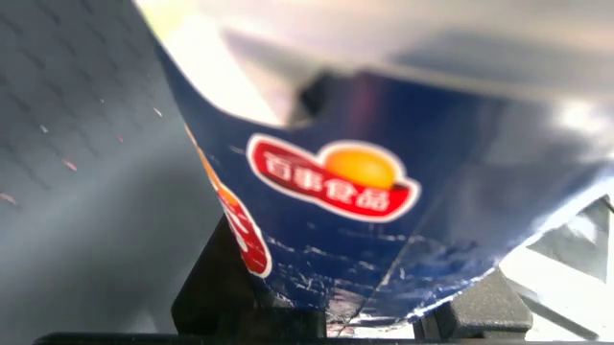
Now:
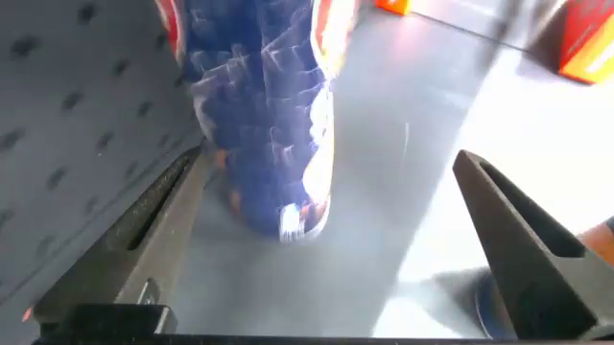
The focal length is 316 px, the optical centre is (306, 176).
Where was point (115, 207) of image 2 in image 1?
[102, 100]
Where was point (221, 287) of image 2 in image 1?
[162, 162]
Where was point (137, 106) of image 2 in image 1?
[124, 41]
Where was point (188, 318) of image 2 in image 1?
[138, 175]
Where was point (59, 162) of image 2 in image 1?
[78, 58]
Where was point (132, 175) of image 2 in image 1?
[115, 83]
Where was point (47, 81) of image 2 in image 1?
[81, 13]
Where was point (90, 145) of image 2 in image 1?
[95, 54]
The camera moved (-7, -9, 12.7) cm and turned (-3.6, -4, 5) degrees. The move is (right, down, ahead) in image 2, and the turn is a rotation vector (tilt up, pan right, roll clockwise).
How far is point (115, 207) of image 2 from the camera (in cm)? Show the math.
In image 1: (102, 100)
Lens distortion: small
With the camera's turn undone = (102, 100) rotated by (3.6, 4, -5) degrees = (123, 99)
Parallax in y = 99 - 207 = -108 px
Pixels from centre = 99 - 176 = -77 px
Depth = (focal length * move down - pixels from centre * move ahead) / parallax = (316 * (-9) - (-77) * 12.7) / (-108) = (-2844 - (-977.9)) / (-108) = -1866.1 / (-108) = 17.3 cm
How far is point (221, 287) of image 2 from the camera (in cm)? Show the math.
In image 1: (162, 162)
Lens distortion: small
With the camera's turn undone = (162, 162) rotated by (3.6, 4, -5) degrees = (186, 154)
Parallax in y = 154 - 287 = -133 px
Pixels from centre = 154 - 176 = -22 px
Depth = (focal length * move down - pixels from centre * move ahead) / parallax = (316 * (-9) - (-22) * 12.7) / (-133) = (-2844 - (-279.4)) / (-133) = -2564.6 / (-133) = 19.3 cm
